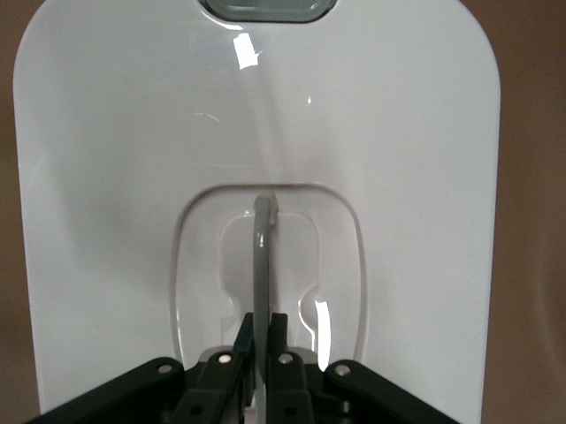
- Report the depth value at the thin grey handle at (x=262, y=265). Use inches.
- 6.1 inches
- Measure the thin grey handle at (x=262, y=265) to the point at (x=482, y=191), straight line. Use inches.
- 4.5 inches
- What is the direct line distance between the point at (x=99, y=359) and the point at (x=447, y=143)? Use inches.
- 7.8 inches
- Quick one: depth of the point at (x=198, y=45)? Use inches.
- 6.0 inches
